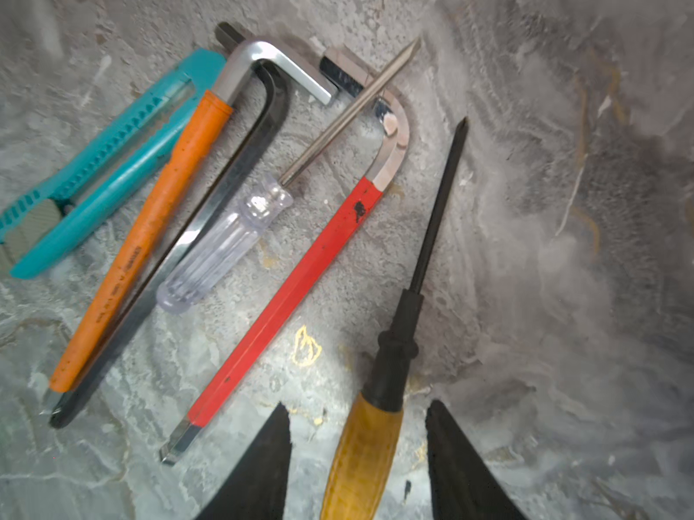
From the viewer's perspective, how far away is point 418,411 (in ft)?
0.407

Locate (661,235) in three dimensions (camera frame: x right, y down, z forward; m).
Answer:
(0.114, -0.008, 0.103)

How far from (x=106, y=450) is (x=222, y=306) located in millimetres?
102

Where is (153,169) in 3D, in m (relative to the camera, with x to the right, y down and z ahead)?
(-0.089, -0.040, 0.136)

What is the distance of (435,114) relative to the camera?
0.379ft

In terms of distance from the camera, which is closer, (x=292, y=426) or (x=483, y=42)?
(x=483, y=42)

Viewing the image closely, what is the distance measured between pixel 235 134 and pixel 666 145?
0.554 ft

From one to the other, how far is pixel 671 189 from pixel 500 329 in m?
0.075

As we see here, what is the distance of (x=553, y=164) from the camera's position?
0.108 m

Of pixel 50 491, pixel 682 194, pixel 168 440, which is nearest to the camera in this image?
pixel 682 194

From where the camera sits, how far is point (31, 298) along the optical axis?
0.163 metres

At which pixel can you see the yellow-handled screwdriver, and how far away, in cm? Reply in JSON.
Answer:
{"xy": [361, 454], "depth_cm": 11.0}

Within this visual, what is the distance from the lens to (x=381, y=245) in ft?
0.403

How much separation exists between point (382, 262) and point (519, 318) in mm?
58

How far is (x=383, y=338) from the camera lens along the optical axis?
115 millimetres

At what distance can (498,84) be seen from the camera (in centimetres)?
11.0

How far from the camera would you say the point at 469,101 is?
0.369 feet

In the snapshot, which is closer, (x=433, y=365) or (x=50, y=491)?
(x=433, y=365)
